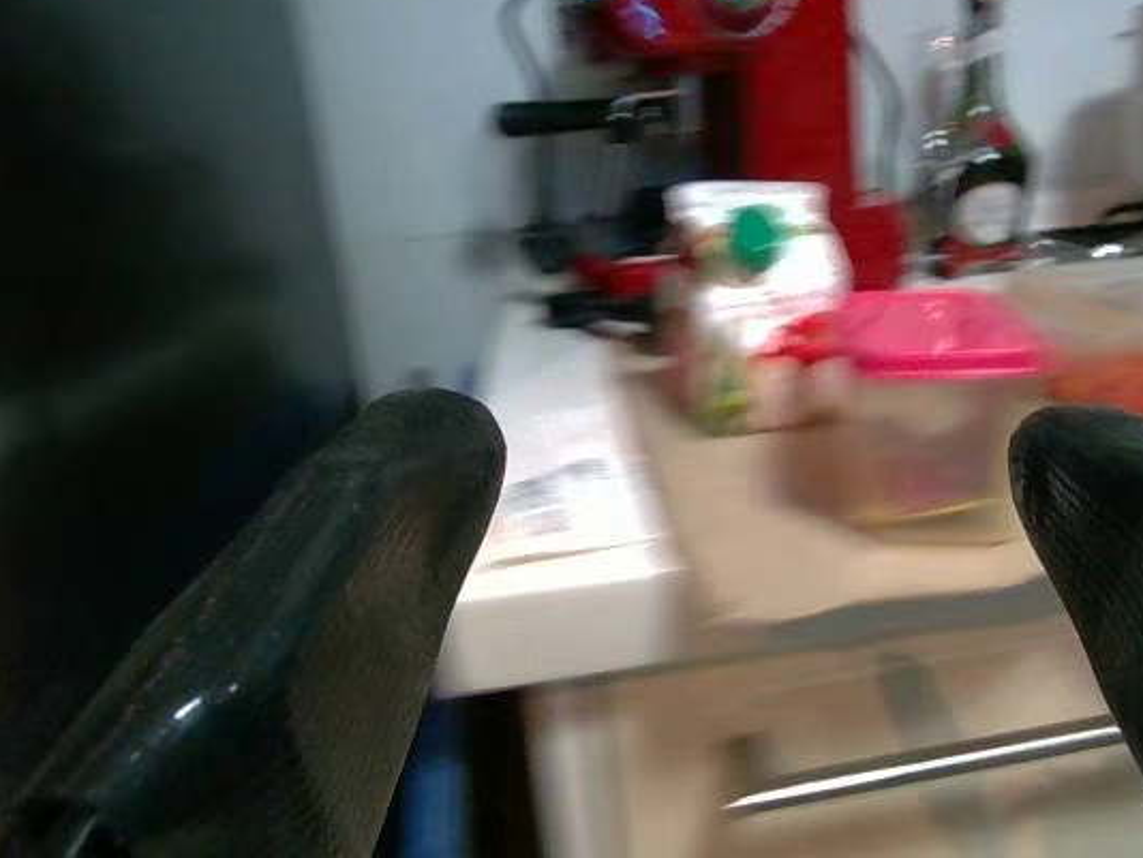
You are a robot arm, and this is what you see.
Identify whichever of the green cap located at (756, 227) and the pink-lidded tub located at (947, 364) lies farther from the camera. the green cap
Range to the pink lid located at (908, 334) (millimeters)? 298mm
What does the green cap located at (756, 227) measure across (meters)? 0.025m
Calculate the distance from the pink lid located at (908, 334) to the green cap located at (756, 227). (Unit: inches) 4.4in
